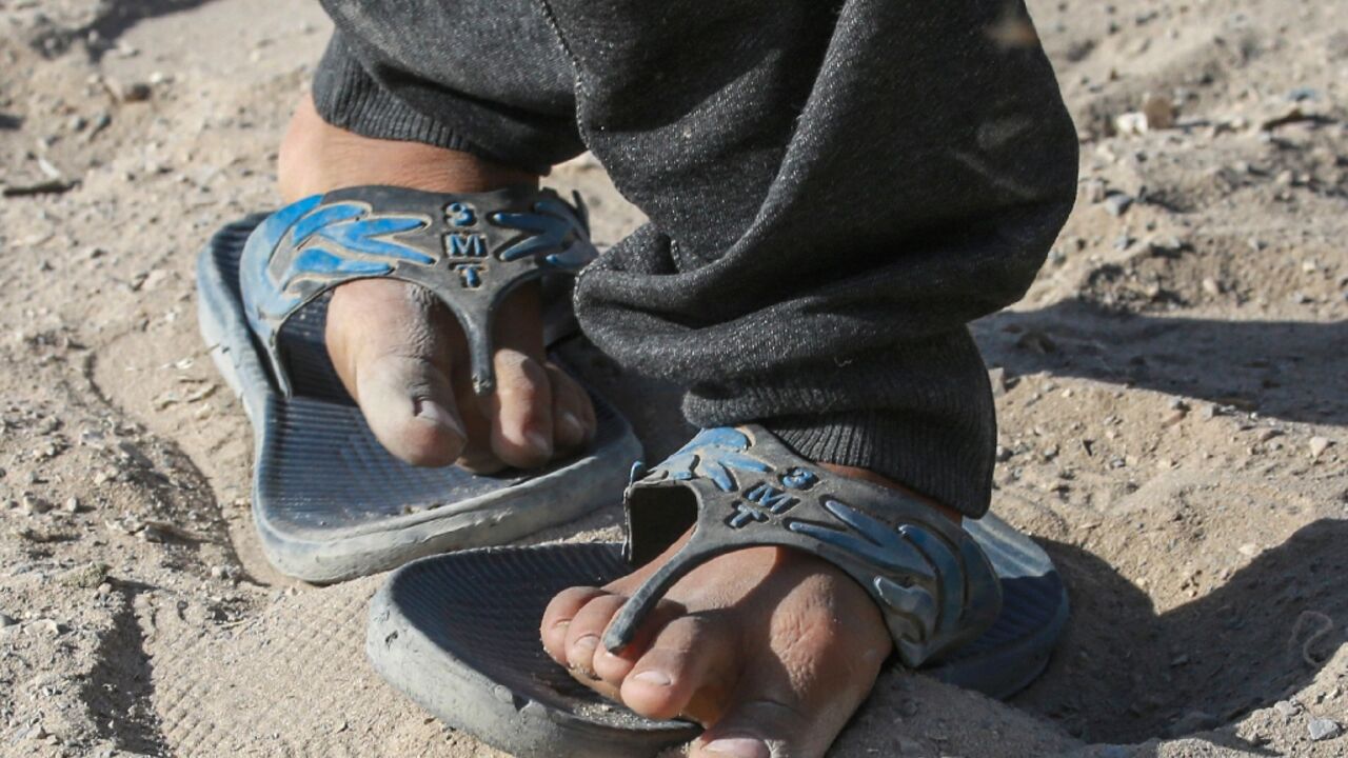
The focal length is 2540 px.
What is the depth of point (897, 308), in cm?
80.5
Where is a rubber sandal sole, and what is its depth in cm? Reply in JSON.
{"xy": [554, 715], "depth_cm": 75.8}
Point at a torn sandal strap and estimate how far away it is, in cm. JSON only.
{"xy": [814, 522], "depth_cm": 80.5}
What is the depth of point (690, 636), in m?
0.76
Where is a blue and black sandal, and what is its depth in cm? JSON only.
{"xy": [732, 507], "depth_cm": 81.2}
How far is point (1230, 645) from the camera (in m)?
0.88
